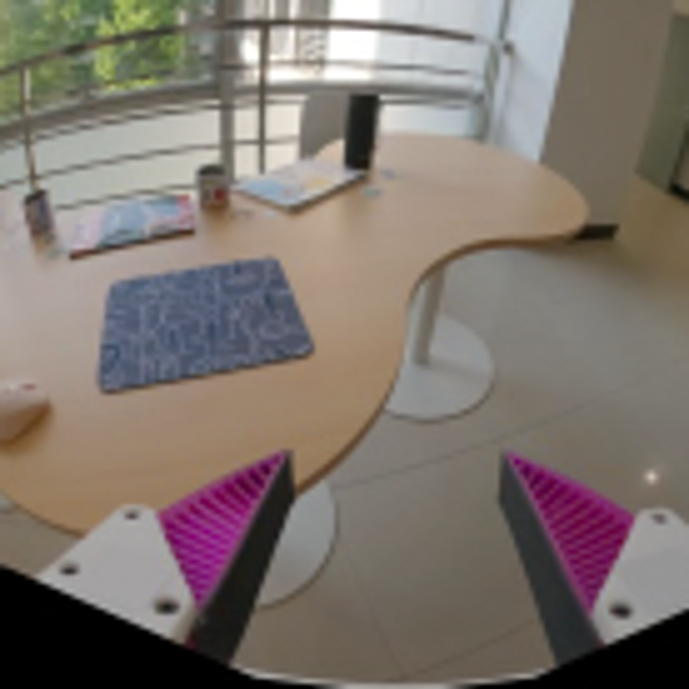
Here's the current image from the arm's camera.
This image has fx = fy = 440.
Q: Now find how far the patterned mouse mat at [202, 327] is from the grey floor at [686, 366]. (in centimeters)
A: 214.0
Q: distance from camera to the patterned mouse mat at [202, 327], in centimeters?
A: 60.5
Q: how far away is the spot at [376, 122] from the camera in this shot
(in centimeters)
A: 104.3
